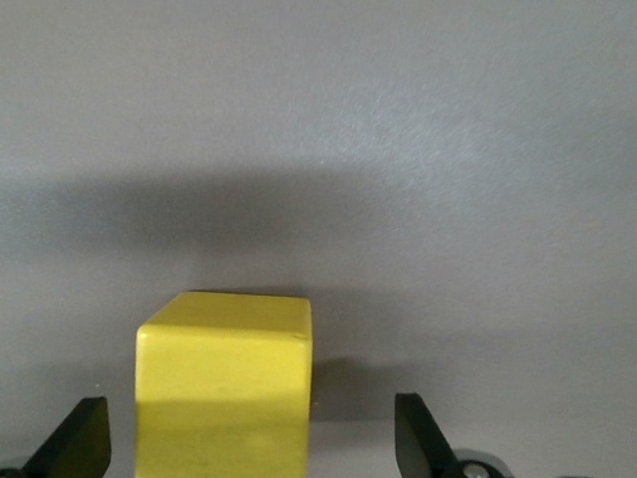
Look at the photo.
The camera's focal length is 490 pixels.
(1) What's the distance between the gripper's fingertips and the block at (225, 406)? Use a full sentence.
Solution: The block at (225, 406) is located 27 millimeters from the end effector's fingertips.
